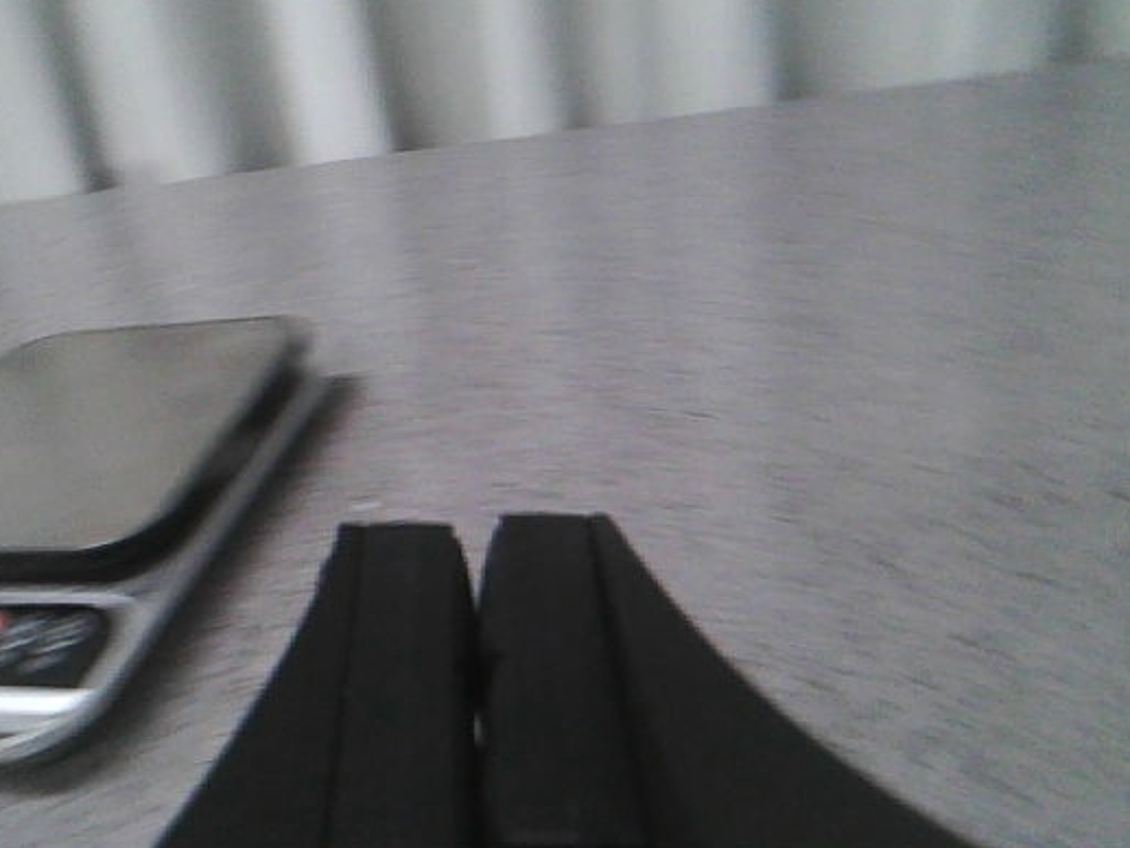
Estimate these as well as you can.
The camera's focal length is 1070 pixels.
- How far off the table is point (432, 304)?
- 0 in
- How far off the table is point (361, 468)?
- 0 in
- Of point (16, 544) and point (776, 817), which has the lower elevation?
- point (16, 544)
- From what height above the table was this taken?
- 8 in
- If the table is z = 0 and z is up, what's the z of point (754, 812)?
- 6 in
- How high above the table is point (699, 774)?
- 6 in
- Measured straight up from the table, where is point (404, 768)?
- 6 in
